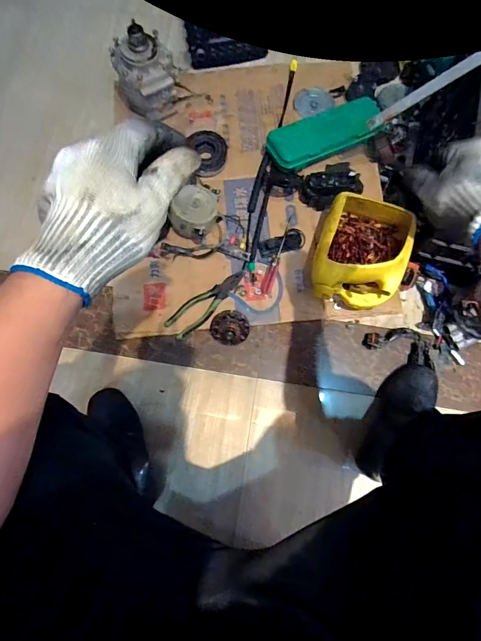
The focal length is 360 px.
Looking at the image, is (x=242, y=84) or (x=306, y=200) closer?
(x=306, y=200)

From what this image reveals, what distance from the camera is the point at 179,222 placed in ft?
2.514

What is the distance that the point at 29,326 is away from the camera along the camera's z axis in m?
0.218

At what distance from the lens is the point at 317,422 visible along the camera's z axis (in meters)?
0.732

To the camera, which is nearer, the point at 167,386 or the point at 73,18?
the point at 167,386

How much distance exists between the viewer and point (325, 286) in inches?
28.62

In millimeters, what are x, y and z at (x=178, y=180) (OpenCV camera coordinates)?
(-45, -103, 263)

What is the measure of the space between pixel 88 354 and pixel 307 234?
53.9cm

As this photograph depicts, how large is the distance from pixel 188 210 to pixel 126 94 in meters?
0.376

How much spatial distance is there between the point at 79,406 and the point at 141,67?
2.451 ft

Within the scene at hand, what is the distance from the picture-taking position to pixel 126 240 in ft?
0.768

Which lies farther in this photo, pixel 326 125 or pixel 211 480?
pixel 326 125

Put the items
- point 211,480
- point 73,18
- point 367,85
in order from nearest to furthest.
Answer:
point 211,480, point 367,85, point 73,18

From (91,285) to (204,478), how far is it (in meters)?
0.567

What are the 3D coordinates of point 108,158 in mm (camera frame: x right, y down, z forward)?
(-85, -105, 233)

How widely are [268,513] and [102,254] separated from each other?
2.047 feet

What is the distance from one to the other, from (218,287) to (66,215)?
0.562m

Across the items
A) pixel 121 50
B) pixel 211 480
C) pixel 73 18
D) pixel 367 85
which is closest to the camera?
pixel 211 480

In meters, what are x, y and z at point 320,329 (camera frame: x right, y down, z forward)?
(0.171, 0.019, 0.769)

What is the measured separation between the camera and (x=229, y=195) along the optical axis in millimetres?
857

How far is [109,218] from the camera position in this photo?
0.742 feet

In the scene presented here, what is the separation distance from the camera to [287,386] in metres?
0.746

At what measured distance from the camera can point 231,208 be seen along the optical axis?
2.775ft
